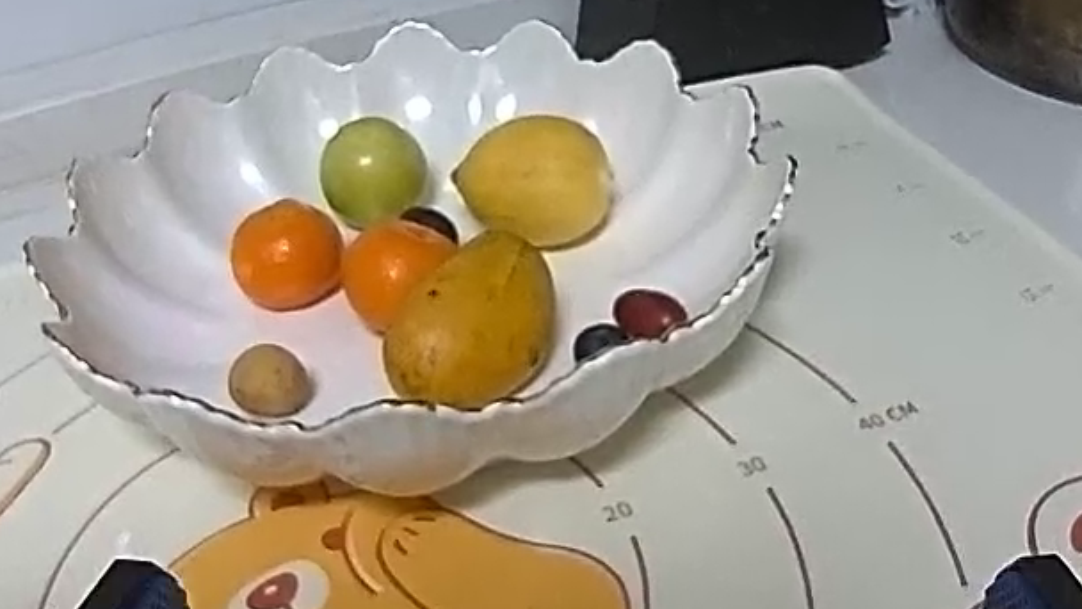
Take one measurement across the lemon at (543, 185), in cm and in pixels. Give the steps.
True span ~ 6.0 cm
Endpoints: (487, 129), (592, 234)
Apparent span = sqrt((592 - 487)**2 + (234 - 129)**2) = 148 px
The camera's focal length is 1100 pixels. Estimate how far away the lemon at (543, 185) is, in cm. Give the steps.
Distance = focal length * true span / apparent span = 1100 * 6.0 / 148 = 44.6 cm
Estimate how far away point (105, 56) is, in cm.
56.5
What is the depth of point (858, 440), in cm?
37.4
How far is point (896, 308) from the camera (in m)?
0.437
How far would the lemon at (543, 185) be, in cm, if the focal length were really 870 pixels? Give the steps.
Distance = focal length * true span / apparent span = 870 * 6.0 / 148 = 35.3 cm
